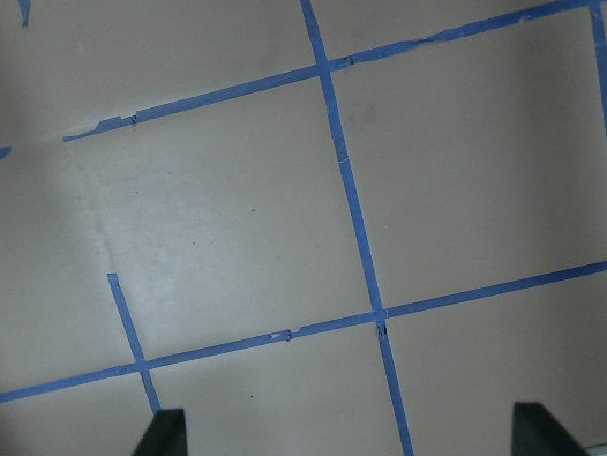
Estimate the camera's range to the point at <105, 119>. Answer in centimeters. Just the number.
49.6

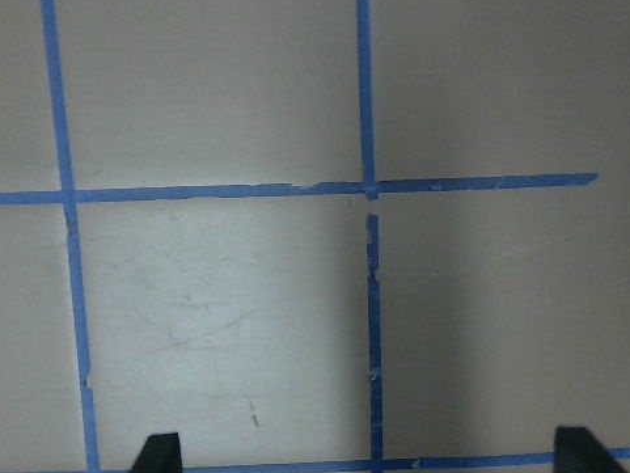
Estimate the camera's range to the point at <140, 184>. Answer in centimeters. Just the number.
48.1

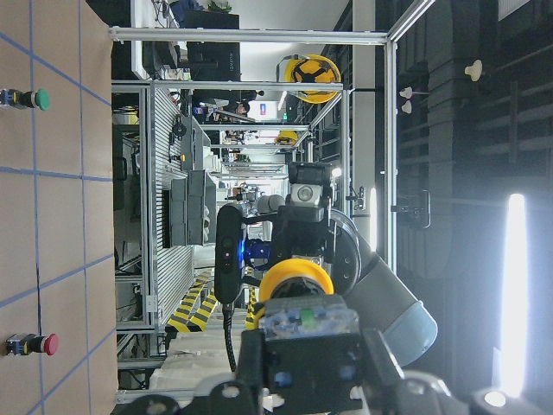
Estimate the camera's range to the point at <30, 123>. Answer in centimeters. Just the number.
80.3

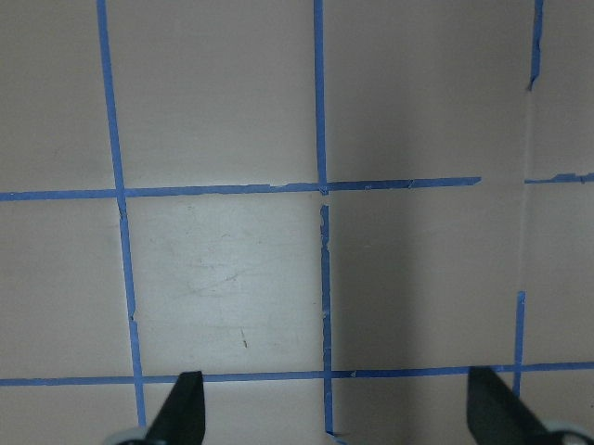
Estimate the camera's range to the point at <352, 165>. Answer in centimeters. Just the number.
50.2

